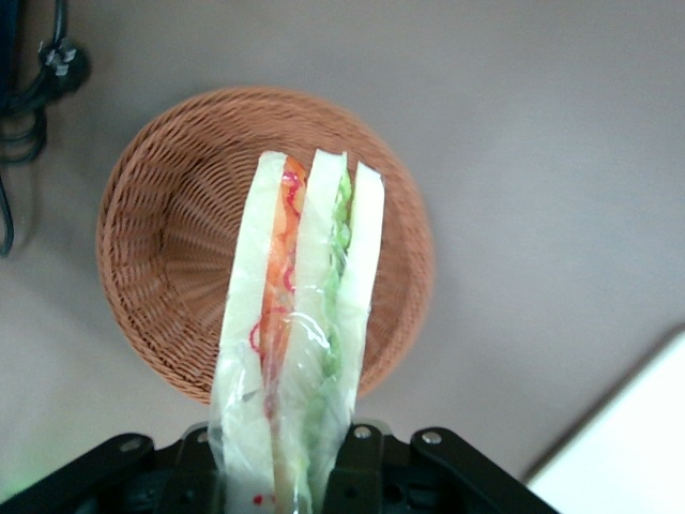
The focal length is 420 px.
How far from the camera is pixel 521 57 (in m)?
0.347

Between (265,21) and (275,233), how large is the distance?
0.974 feet

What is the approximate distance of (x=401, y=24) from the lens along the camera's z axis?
0.350m

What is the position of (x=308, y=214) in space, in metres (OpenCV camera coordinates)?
(-0.013, -0.017, 0.150)

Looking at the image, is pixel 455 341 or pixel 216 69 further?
pixel 455 341

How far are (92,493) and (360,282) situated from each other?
0.092 m

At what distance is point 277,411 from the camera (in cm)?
11.3

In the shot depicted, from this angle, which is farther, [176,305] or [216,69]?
[176,305]

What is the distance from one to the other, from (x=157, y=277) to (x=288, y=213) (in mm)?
308

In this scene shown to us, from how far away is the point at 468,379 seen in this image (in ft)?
1.383

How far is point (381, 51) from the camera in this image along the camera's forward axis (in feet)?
1.168

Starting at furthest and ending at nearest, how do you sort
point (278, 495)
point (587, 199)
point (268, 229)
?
point (587, 199)
point (268, 229)
point (278, 495)

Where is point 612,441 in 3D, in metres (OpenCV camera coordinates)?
(0.271, 0.182, 0.419)

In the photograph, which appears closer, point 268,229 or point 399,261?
point 268,229

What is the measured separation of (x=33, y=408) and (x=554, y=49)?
2.139 ft

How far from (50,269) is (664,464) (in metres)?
0.663

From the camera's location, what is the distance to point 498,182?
373 mm

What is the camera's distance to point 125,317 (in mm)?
380

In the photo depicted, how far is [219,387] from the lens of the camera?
117mm

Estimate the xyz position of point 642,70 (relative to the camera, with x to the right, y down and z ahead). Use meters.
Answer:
(0.246, -0.159, 0.341)

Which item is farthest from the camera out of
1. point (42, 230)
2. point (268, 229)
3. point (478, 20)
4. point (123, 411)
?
point (123, 411)

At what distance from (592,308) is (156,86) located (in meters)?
0.458

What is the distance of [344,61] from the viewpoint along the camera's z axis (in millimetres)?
361
